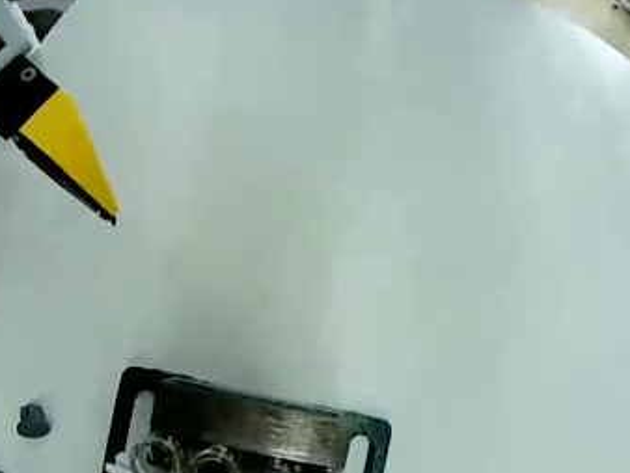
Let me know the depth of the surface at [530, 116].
0.293 m.
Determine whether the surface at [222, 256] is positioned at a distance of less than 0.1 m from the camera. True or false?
False.
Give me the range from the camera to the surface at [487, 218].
0.243 m.
